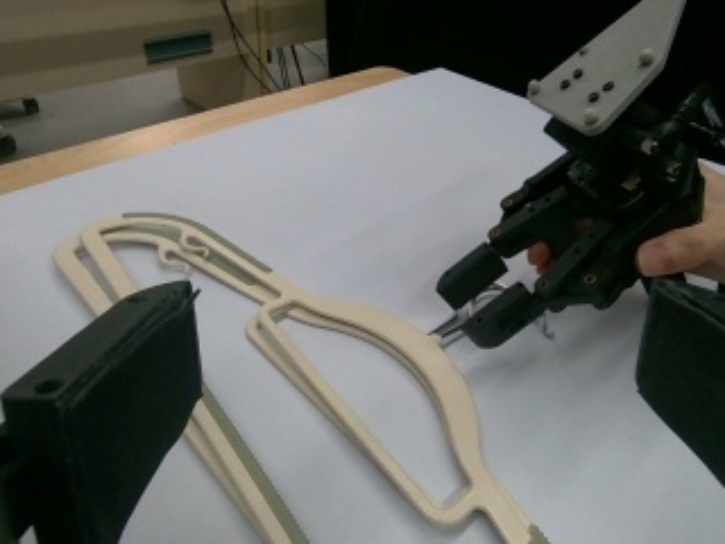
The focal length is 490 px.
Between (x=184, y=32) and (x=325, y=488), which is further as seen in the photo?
(x=184, y=32)

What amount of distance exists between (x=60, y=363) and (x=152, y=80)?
2.461 metres

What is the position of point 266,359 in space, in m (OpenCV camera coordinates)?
(-0.052, 0.047, 0.267)

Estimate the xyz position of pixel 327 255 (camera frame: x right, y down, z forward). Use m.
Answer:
(-0.024, -0.012, 0.342)

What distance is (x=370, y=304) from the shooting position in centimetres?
30.6

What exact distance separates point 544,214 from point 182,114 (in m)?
1.931

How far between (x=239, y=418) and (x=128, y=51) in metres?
1.431

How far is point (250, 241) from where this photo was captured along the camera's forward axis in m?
0.347

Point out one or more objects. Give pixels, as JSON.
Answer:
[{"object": "hangers", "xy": [363, 329]}]

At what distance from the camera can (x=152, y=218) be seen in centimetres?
34.8

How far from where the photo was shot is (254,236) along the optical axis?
0.352 m

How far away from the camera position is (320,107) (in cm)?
54.5

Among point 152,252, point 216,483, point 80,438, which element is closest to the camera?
point 80,438

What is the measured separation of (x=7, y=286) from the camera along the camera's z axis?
29.7 cm

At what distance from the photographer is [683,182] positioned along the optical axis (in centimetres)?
22.3

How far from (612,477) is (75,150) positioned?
509mm

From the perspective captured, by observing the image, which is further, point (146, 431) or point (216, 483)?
point (216, 483)

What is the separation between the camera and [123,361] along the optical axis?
0.228 ft
